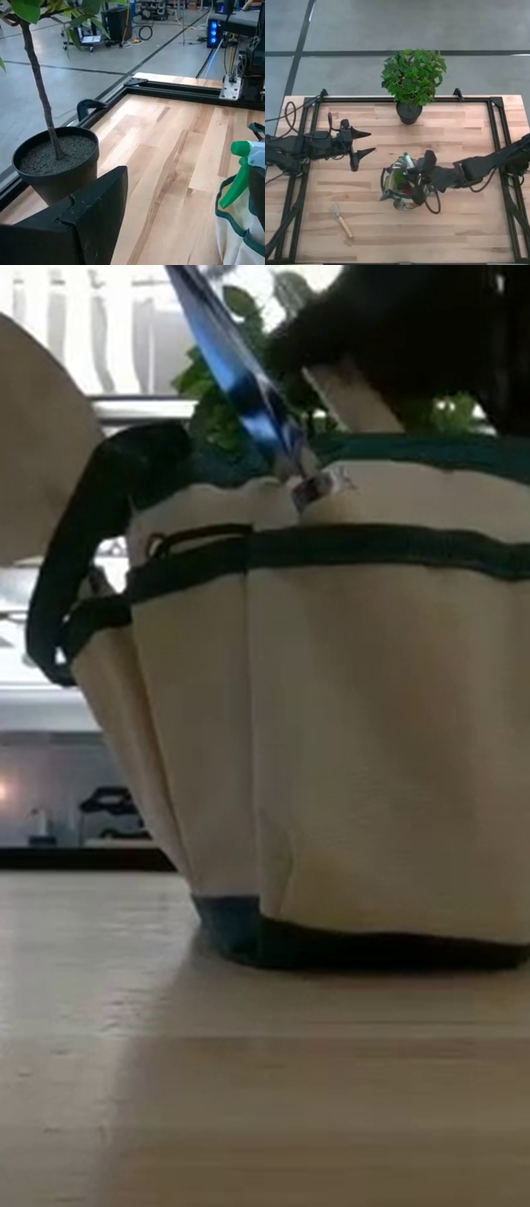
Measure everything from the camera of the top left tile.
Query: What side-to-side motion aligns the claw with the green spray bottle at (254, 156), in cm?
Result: 7.2 to the right
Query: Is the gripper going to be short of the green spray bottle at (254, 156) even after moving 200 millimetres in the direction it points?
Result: nope
